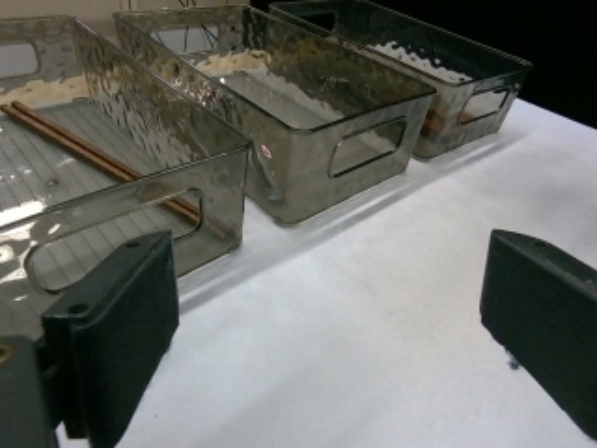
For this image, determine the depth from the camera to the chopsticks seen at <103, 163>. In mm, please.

306mm

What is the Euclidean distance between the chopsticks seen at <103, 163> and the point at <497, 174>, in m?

0.349m

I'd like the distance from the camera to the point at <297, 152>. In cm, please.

24.6cm

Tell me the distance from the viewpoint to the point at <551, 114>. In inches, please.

20.9in

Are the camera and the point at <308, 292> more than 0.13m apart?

yes

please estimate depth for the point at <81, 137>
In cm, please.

33.9cm

